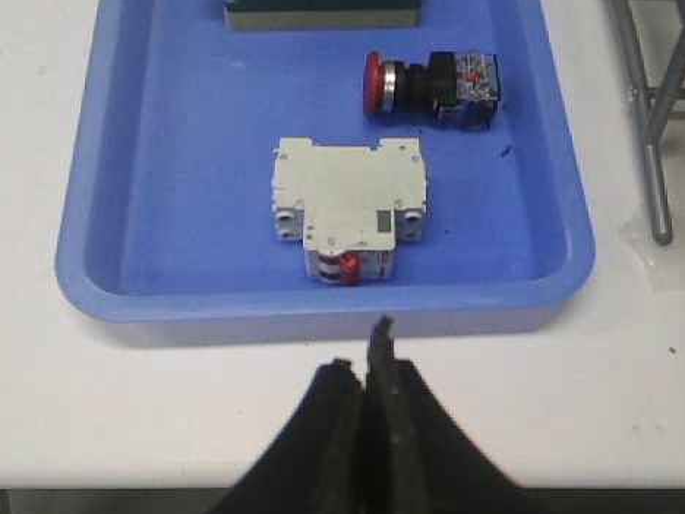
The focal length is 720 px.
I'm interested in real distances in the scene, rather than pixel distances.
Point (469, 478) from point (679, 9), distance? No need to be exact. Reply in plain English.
Point (469, 478) and point (679, 9) sit about 0.37m from each other.
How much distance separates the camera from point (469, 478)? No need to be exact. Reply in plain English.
Point (469, 478) lies at roughly 0.08m from the camera.
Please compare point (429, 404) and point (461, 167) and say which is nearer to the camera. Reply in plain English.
Comparing point (429, 404) and point (461, 167), the smaller distance from the camera belongs to point (429, 404).
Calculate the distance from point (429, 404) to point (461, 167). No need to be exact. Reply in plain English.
distance from point (429, 404) to point (461, 167) is roughly 0.32m
